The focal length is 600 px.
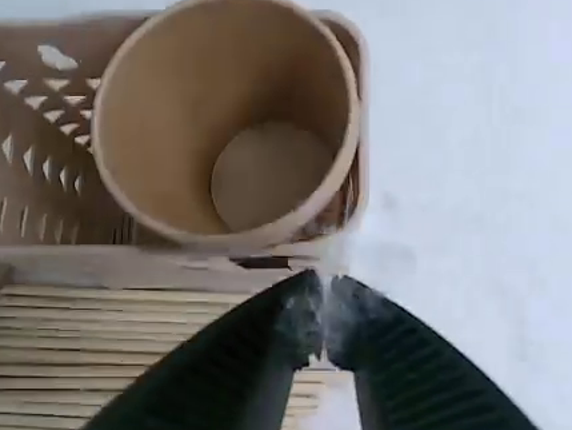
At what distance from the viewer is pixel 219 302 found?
12.73 inches

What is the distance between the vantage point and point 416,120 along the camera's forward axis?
332 millimetres

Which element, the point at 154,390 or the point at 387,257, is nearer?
the point at 154,390

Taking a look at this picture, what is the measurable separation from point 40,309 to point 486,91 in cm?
26.8

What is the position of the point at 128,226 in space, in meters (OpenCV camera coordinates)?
(-0.080, 0.006, 0.320)

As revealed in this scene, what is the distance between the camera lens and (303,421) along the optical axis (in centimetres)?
31.1

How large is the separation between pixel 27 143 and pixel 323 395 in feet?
0.60

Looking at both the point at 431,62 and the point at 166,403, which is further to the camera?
the point at 431,62

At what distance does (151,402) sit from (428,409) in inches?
1.65

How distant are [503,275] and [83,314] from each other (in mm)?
222

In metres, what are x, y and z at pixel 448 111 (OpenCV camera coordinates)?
(0.092, -0.058, 0.331)

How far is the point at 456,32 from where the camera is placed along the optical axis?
0.34m

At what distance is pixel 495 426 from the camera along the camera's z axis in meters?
0.09

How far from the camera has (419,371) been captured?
0.10 meters

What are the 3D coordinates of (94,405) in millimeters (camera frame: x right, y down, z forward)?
(-96, 96, 322)

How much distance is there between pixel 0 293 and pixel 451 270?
237 mm

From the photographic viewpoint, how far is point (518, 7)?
1.105ft

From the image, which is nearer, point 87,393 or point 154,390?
point 154,390

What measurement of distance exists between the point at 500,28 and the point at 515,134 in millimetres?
64

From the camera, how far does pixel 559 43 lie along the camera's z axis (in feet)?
1.08

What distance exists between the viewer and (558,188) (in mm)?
318
